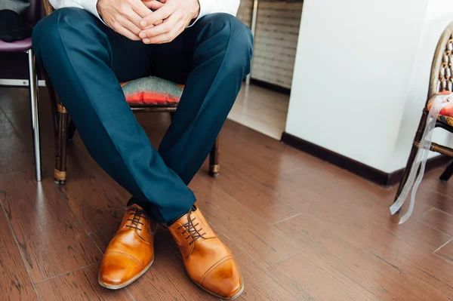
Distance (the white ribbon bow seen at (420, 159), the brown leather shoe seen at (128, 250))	0.94 m
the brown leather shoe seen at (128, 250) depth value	1.34 m
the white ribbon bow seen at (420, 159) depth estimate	1.69 m
